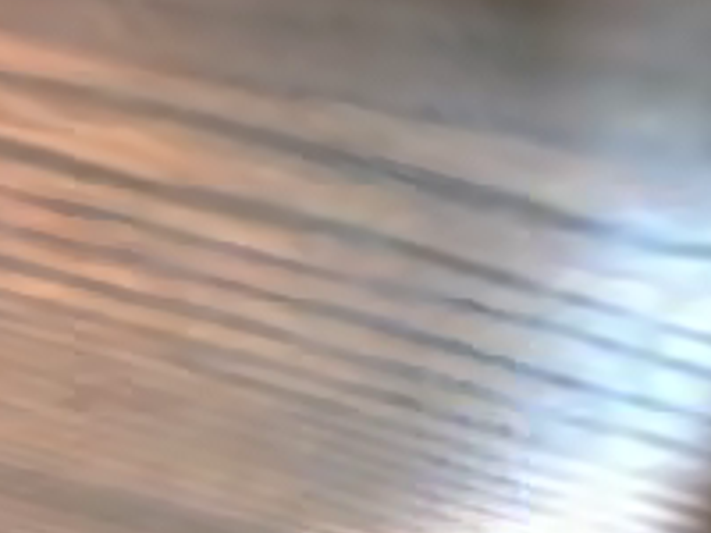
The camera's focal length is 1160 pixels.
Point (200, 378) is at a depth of 5.8 in.
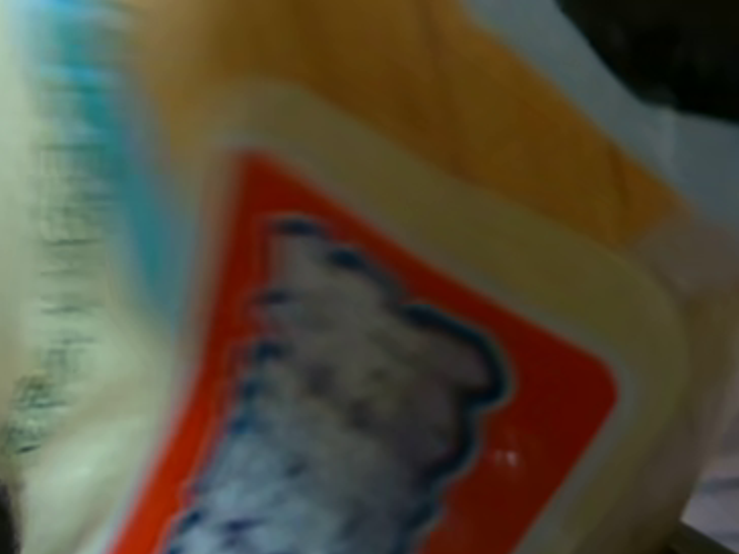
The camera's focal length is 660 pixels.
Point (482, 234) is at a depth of 3.5 in.
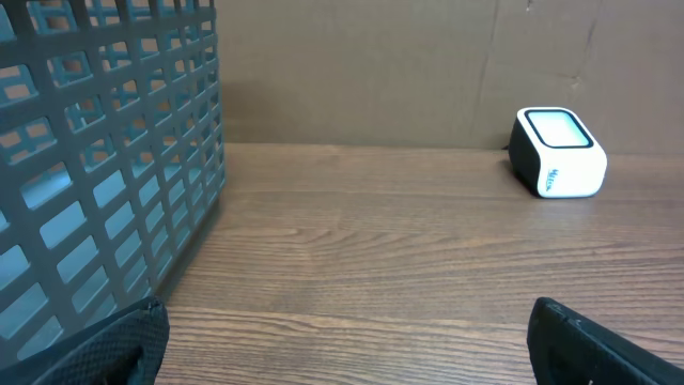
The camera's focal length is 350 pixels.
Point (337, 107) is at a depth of 23.5 in.
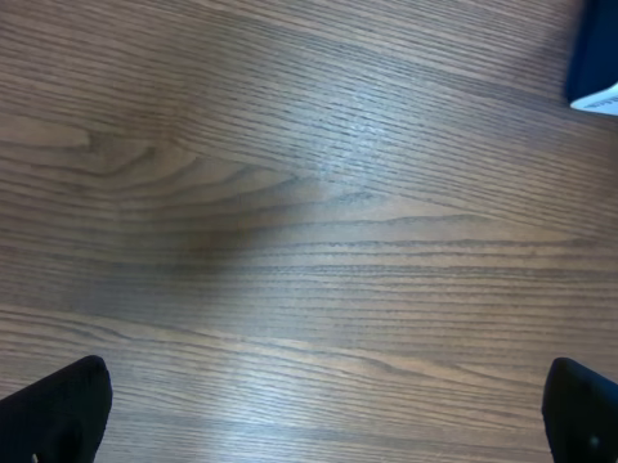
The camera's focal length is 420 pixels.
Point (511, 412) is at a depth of 13.9 in.
